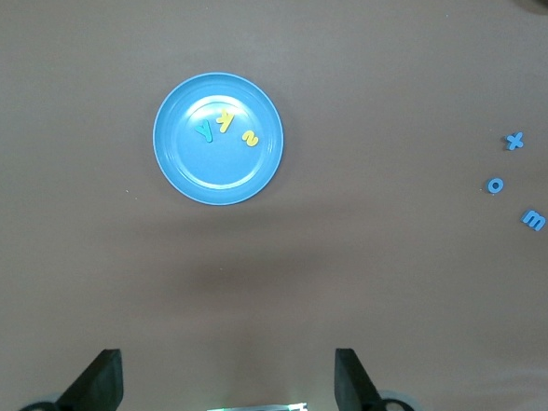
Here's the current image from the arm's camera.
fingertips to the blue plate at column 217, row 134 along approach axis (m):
0.412
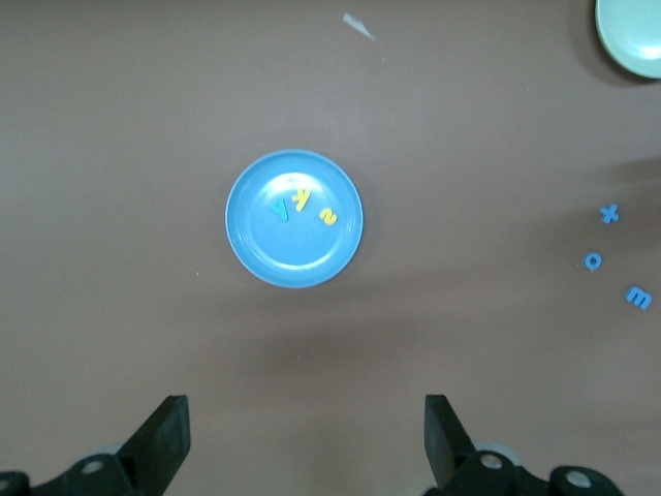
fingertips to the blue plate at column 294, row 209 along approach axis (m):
0.435
